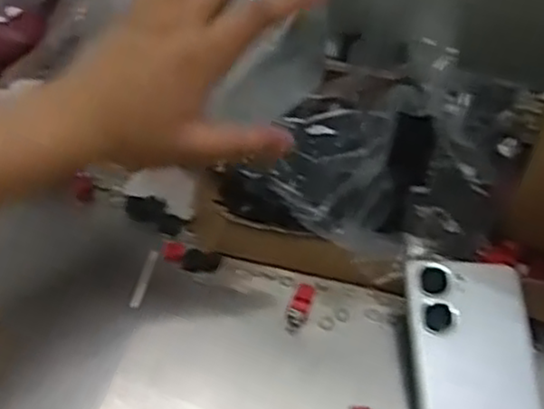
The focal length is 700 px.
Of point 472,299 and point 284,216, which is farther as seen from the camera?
point 284,216

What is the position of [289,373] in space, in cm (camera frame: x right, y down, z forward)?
(1.1, 11.2, 46.3)

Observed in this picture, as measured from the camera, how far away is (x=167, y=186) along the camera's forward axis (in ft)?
1.79

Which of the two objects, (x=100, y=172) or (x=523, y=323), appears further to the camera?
(x=100, y=172)

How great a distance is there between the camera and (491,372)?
0.45 metres

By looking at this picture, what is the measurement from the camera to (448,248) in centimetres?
53.2

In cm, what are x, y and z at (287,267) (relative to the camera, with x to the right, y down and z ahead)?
(1.0, 4.5, 50.2)

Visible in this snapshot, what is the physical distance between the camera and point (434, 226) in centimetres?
52.7

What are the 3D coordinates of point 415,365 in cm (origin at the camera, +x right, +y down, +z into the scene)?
(9.0, 10.3, 45.1)

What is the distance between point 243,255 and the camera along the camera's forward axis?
0.51 metres

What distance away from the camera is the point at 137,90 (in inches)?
16.32

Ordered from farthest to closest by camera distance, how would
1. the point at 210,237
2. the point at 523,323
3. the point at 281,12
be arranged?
the point at 210,237 → the point at 523,323 → the point at 281,12

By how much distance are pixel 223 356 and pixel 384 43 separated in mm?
273

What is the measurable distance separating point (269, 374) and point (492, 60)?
360 mm

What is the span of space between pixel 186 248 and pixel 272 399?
136 mm

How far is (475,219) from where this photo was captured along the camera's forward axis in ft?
1.83

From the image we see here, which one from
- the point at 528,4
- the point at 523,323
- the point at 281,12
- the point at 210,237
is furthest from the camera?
the point at 528,4

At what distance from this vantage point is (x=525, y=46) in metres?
0.64

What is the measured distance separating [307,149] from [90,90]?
0.18m

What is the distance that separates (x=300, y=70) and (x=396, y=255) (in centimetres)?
18.1

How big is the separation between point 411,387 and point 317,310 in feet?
0.27

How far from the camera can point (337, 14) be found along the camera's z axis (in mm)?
675

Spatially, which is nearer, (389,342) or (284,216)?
(389,342)
